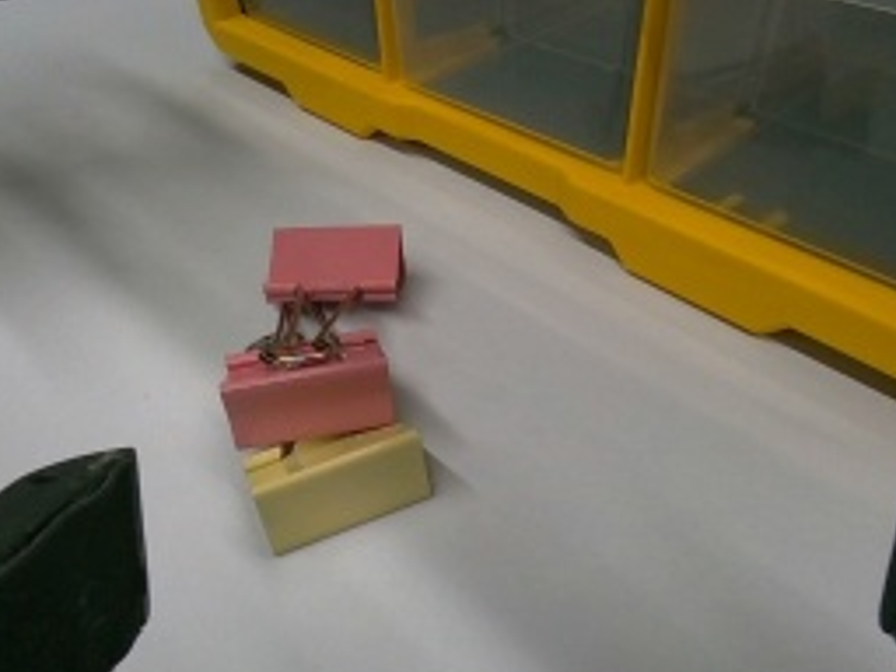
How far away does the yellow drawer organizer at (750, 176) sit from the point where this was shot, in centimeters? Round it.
Approx. 22 cm.
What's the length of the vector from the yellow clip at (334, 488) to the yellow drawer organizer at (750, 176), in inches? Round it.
Approx. 6 in.
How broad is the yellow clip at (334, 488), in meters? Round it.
Approx. 0.02 m.
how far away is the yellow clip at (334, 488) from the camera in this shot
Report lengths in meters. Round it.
Approx. 0.18 m.
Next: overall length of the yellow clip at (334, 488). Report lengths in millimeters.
Approx. 41 mm.
